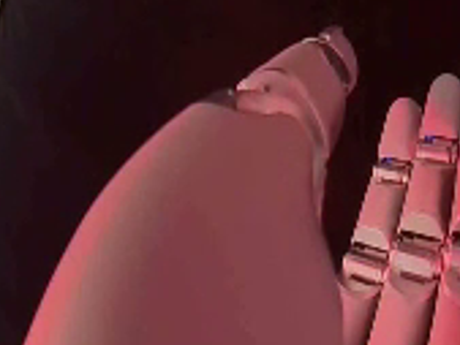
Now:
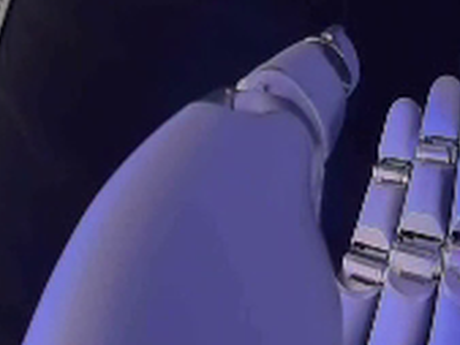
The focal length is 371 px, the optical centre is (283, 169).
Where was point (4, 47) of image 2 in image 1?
[0, 28]
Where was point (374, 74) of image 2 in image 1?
[369, 71]
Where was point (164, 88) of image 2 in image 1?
[161, 72]
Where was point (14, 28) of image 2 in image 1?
[11, 9]
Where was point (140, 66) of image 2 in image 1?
[137, 50]
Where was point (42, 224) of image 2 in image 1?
[37, 204]
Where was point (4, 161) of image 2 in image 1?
out of view
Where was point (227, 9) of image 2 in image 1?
out of view
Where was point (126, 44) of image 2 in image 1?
[124, 28]
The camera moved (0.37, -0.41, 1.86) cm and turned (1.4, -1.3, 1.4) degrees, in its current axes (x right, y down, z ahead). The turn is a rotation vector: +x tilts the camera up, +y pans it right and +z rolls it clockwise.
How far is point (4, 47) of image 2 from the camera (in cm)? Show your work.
Same point in image 1: (0, 28)
Lens distortion: too large to triangulate
Estimated depth: about 107.3 cm
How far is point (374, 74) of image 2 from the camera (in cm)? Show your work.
Same point in image 1: (369, 71)
Lens distortion: too large to triangulate
Estimated depth: about 63.7 cm
